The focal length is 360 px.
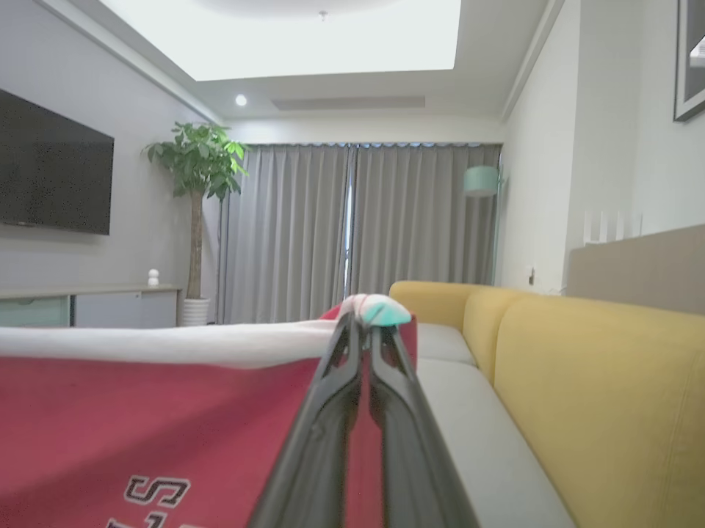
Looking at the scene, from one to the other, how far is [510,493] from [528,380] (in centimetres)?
46.5

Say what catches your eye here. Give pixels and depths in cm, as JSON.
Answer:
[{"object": "garment", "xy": [75, 425], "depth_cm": 11.6}, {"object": "potted plant", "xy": [196, 177], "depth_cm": 328.7}]

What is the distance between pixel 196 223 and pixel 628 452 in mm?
3587

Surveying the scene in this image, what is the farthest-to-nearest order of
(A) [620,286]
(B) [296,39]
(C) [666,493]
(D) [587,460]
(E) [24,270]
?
(B) [296,39]
(E) [24,270]
(A) [620,286]
(D) [587,460]
(C) [666,493]

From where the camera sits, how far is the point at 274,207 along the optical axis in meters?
4.04

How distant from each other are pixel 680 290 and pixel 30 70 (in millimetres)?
3262

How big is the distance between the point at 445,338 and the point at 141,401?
6.845ft

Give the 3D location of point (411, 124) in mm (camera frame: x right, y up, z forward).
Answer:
(593, 1393, 3716)

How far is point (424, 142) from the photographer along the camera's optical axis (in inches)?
145.15

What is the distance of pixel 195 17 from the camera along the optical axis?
2.49 meters

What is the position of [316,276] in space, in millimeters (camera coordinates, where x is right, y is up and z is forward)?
(-390, -143, 3907)

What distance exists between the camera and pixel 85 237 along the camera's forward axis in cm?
251.7

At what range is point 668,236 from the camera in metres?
0.95

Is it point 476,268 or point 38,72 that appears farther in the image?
point 476,268

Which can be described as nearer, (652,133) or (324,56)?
(652,133)

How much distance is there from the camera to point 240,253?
4.08 meters

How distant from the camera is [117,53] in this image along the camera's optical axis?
8.934 ft

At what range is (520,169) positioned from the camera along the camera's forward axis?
2745 mm
